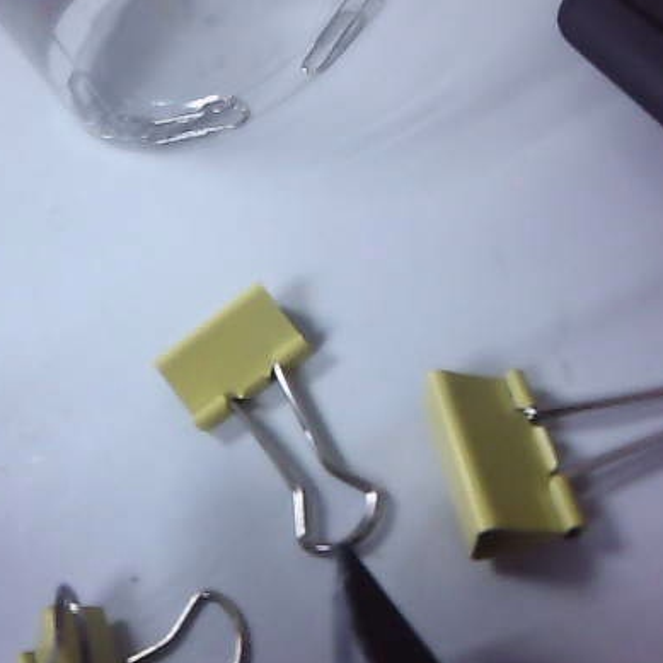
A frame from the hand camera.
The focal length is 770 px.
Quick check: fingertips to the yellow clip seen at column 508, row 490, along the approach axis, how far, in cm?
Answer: 1.4 centimeters
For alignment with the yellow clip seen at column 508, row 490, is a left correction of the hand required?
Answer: No
